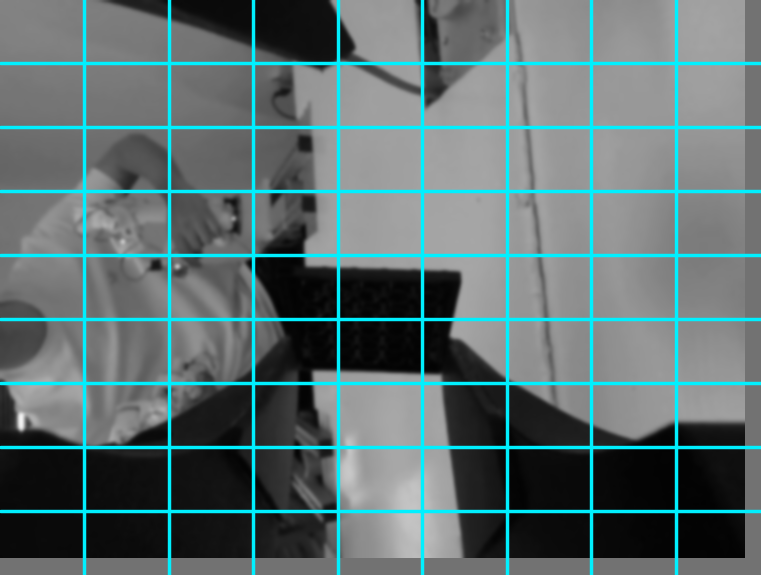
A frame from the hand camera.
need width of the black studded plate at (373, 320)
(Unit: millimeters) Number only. 48
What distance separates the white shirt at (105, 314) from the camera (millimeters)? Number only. 891
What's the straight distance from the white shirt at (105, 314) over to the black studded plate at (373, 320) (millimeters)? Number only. 931
